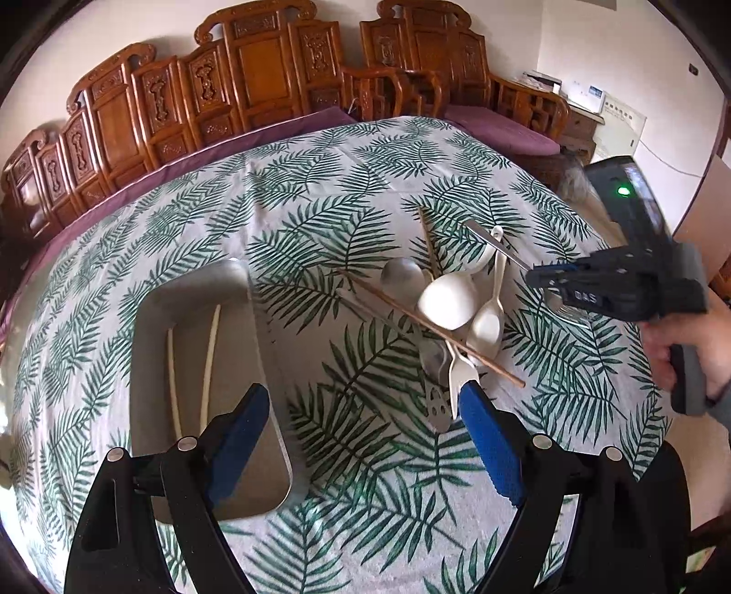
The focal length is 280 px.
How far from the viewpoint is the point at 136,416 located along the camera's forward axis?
0.15m

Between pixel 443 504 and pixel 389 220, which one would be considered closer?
pixel 443 504

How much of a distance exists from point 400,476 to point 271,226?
319 millimetres

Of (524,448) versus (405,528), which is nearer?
(524,448)

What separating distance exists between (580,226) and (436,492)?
444 millimetres

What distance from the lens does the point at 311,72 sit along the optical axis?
86.4 centimetres

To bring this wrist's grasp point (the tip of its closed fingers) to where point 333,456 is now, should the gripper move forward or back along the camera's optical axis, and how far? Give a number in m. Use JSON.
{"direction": "forward", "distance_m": 0.057}

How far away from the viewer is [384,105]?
713 mm

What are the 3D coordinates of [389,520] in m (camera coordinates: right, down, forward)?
(0.017, 0.147, 0.158)

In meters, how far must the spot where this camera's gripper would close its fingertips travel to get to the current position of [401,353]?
0.11

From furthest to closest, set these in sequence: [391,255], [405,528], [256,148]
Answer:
1. [256,148]
2. [391,255]
3. [405,528]

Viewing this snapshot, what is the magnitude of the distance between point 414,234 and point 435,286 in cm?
10.8

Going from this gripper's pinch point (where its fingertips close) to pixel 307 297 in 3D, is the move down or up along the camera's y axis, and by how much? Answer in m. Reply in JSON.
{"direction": "up", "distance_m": 0.048}

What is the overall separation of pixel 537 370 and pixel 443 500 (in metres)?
0.14

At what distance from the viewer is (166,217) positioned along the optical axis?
15.27 inches

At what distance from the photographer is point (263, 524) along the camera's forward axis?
154mm

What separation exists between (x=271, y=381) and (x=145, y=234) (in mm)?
411

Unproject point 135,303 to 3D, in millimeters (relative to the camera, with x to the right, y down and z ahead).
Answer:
(-298, -11, 276)

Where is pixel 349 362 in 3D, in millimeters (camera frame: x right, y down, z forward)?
(-13, 43, 232)

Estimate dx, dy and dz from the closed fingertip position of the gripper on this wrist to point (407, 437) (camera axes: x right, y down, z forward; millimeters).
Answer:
(32, 60, 64)

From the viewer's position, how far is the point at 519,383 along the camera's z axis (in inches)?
8.17

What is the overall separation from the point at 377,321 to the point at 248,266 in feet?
0.54

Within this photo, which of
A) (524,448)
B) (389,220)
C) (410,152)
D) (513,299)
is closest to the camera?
(524,448)

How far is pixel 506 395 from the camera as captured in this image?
208 mm

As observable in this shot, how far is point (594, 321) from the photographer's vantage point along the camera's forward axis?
244 mm

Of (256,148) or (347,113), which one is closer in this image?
(256,148)

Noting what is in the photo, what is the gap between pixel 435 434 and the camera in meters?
0.19
